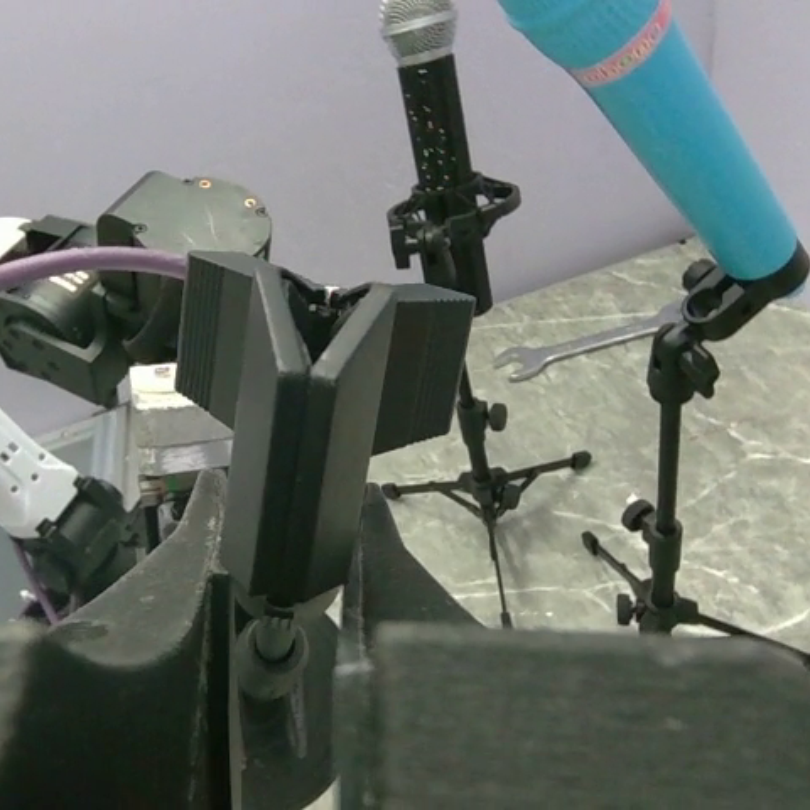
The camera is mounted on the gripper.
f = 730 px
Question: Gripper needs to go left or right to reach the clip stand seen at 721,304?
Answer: right

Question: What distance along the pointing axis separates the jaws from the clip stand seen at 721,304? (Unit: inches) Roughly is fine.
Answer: 7

